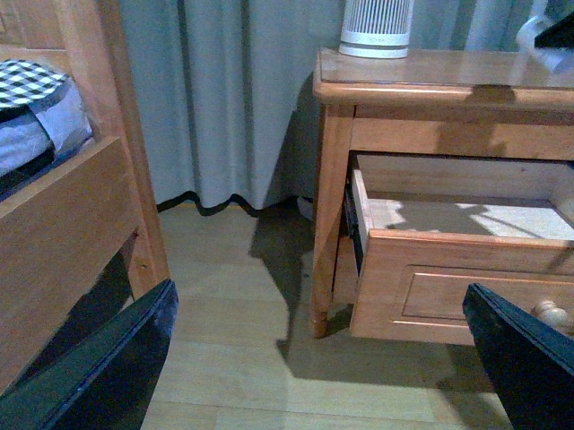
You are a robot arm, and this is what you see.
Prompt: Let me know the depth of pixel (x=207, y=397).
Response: 59.0 cm.

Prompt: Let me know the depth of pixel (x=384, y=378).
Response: 62.3 cm.

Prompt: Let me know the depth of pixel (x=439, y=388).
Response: 60.9 cm.

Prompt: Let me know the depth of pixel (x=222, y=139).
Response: 97.7 cm.

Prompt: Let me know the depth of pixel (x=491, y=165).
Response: 49.2 cm.

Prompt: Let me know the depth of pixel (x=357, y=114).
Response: 45.0 cm.

